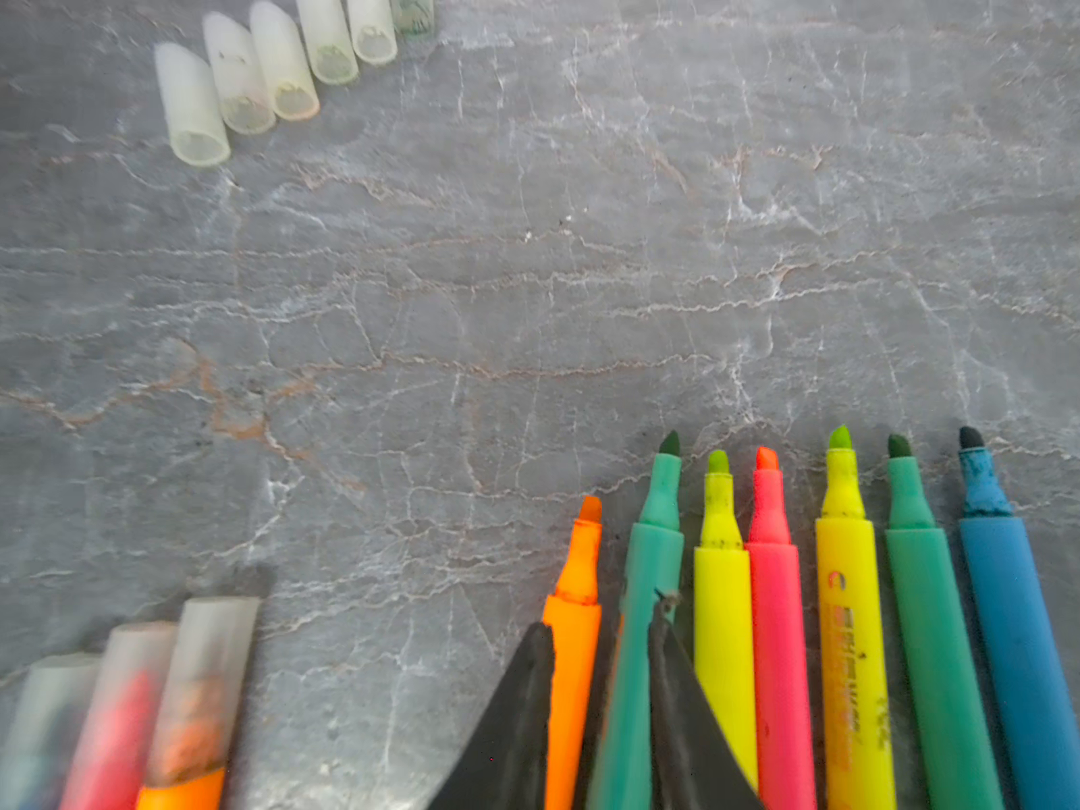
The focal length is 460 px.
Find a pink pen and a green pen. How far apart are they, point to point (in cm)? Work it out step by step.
Pink pen: at (785, 752), depth ≈ 11.1 cm
Green pen: at (938, 651), depth ≈ 12.0 cm
Gap in the image plane ≈ 4.7 cm
Depth gap = 12.0 - 11.1 = 0.9 cm
Distance = √(gap in the image plane² + depth gap²) = √(4.7² + 0.9²) = 4.8 cm
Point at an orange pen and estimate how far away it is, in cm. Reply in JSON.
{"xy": [574, 611], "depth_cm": 11.6}
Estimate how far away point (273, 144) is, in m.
0.16
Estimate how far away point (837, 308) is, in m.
0.16
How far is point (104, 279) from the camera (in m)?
0.14
